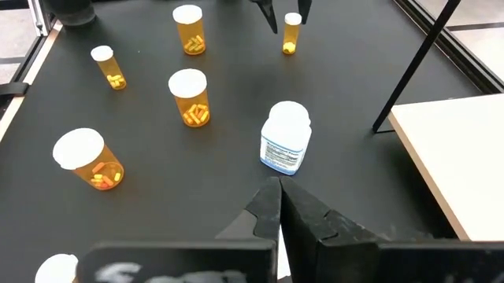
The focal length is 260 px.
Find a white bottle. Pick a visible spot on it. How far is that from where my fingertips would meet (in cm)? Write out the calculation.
Where the fingertips would meet: pixel (278, 186), depth ≈ 10.9 cm
White bottle: pixel (284, 137), depth ≈ 26.1 cm
Forward = object depth − fingertip depth = 26.1 − 10.9 = 15.2 cm
Right of the fingertips ≈ 2.1 cm
Down from the fingertips ≈ -2.3 cm
Total distance = √(forward² + right² + down²) = √(15.2² + 2.1² + (-2.3)²) = 15.5 cm
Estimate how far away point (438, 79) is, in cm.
41.0
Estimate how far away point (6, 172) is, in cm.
31.0
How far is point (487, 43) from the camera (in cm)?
189.7
